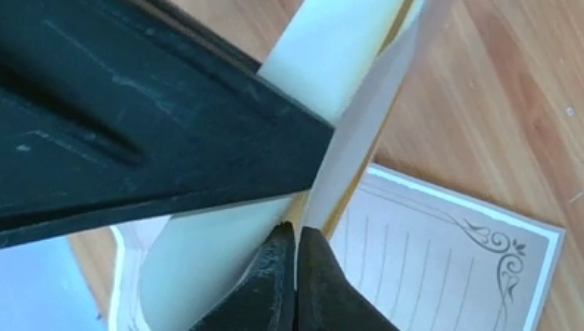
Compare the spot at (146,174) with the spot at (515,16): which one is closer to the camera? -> spot at (146,174)
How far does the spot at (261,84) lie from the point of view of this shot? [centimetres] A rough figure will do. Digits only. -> 11
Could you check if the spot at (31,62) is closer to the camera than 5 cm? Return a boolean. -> false
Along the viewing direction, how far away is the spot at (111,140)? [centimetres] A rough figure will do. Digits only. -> 11
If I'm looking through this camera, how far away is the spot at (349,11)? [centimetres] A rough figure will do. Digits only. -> 11
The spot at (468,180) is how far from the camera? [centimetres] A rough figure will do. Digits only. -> 30
